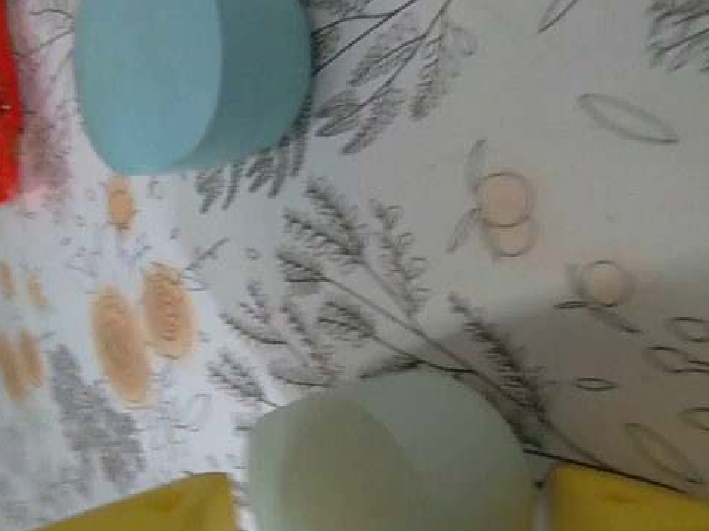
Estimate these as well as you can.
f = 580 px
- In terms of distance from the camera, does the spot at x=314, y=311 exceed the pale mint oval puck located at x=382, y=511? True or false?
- True
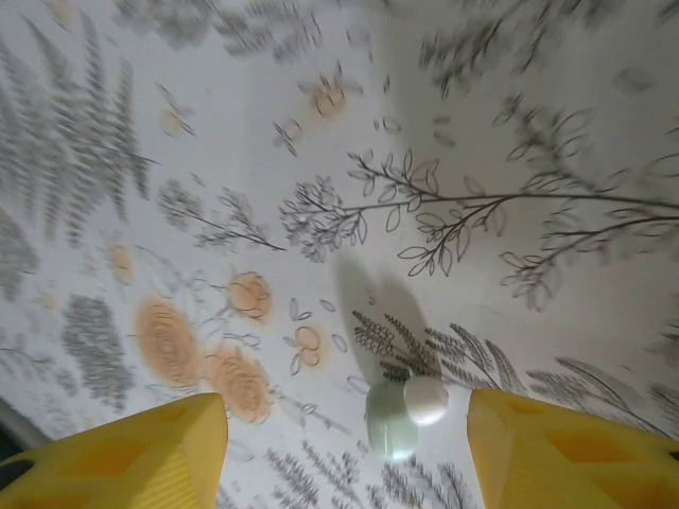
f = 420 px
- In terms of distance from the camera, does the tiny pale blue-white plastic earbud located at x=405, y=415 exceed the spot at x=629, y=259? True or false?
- True
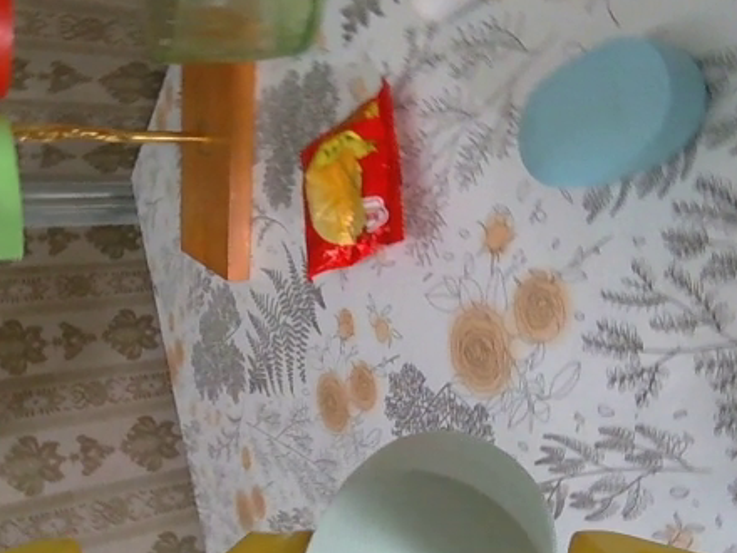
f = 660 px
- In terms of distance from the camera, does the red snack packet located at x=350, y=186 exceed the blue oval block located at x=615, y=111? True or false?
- True
